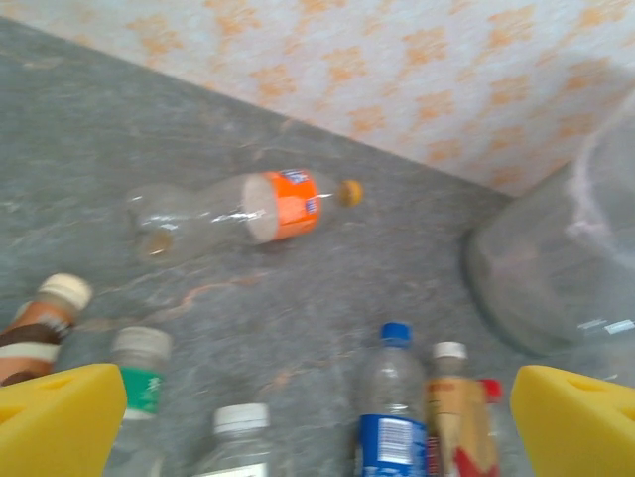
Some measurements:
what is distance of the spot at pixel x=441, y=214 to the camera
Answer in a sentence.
Along the camera's viewing axis, the spot at pixel x=441, y=214 is 0.591 metres out.
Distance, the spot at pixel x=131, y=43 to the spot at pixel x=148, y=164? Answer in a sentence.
As the crow flies, the spot at pixel x=131, y=43 to the spot at pixel x=148, y=164 is 0.157 metres.
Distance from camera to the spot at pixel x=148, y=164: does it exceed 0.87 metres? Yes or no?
no
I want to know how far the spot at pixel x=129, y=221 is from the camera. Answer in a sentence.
The spot at pixel x=129, y=221 sits 0.363 metres from the camera.
